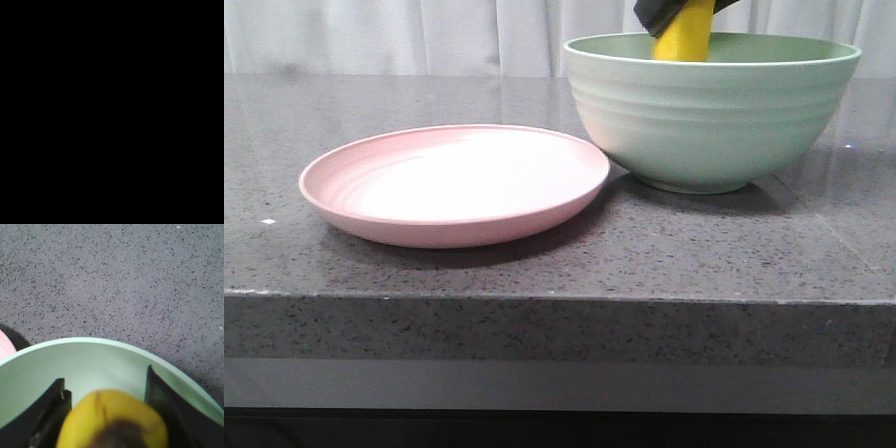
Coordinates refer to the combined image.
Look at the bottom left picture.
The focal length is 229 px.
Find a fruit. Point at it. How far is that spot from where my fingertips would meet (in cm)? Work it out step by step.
Where the fingertips would meet: pixel (108, 393), depth ≈ 11.7 cm
Fruit: pixel (113, 420), depth ≈ 7.7 cm
Forward = object depth - fingertip depth = 7.7 - 11.7 = -4.0 cm
Right of the fingertips ≈ 0.1 cm
Down from the fingertips ≈ -0.2 cm
Distance = sqrt(forward^2 + right^2 + down^2) = sqrt((-4.0)^2 + 0.1^2 + (-0.2)^2) = 4.0 cm
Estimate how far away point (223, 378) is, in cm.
21.6
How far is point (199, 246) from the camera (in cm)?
26.7
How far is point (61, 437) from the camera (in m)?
0.077
